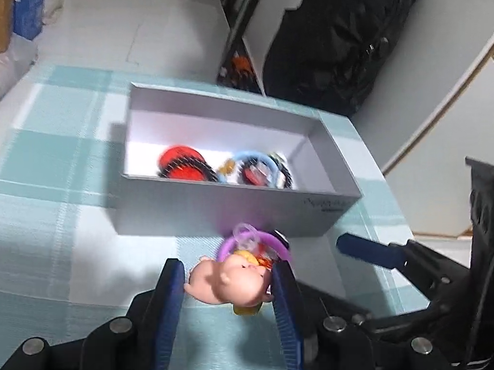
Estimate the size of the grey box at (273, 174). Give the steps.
True size ≈ 19.6 cm
Endpoints: (123, 158), (356, 183)
Size in the image = √((356 - 123)² + (183 - 158)²) = 234 px
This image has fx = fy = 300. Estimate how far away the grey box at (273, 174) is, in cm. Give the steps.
Depth = focal length · true size / size in the image = 300 · 19.6 / 234 = 25.1 cm
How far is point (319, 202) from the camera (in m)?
0.211
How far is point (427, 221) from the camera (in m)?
0.767
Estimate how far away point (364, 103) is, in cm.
57.1
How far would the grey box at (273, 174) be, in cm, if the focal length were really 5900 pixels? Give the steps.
Depth = focal length · true size / size in the image = 5900 · 19.6 / 234 = 494.2 cm
